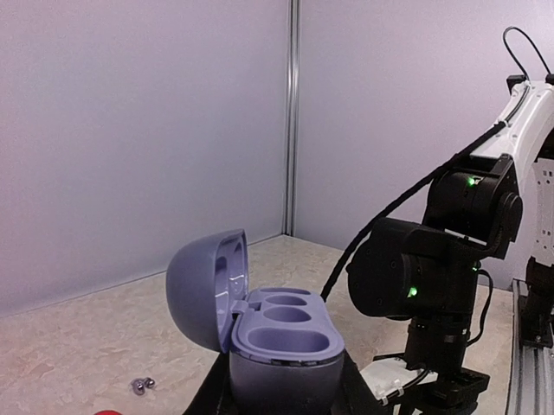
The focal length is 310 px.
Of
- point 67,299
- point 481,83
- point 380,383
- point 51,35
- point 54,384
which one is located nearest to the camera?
point 380,383

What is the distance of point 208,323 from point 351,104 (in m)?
0.888

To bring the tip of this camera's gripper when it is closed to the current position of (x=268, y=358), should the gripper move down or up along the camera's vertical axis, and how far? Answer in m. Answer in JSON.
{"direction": "up", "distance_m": 0.021}

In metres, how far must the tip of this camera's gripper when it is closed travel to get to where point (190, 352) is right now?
0.372

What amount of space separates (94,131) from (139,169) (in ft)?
0.445

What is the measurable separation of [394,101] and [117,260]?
0.808m

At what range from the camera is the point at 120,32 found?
0.517 metres

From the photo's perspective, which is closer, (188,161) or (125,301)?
(125,301)

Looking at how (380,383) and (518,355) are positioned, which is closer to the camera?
(380,383)

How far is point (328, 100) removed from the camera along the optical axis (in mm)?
900

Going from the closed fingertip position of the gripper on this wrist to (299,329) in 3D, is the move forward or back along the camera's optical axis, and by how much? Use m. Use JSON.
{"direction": "back", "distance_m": 0.025}

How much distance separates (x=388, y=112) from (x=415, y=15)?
30.1 centimetres

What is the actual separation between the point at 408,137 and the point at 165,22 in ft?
2.234

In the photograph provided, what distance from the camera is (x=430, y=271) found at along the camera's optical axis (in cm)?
19.5

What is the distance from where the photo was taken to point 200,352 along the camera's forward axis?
15.98 inches

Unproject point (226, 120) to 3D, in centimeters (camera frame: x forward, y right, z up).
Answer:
(79.0, -13.8, 23.4)

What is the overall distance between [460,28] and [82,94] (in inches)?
35.45

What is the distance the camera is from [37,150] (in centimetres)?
44.5

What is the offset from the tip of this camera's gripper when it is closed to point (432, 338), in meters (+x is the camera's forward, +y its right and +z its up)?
(0.119, 0.125, -0.056)

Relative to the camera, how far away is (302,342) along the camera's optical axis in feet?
0.222

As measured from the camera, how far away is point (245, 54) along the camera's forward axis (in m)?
0.795

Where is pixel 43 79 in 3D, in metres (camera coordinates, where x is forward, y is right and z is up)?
(0.423, -0.442, 0.242)

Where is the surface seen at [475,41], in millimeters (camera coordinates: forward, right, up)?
(584, 504, 424)

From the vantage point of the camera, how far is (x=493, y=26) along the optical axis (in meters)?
0.541

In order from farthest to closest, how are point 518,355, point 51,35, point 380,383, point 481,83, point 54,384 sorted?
point 481,83 > point 51,35 > point 518,355 > point 54,384 > point 380,383

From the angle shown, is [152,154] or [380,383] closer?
[380,383]

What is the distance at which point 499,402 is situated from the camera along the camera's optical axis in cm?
26.6
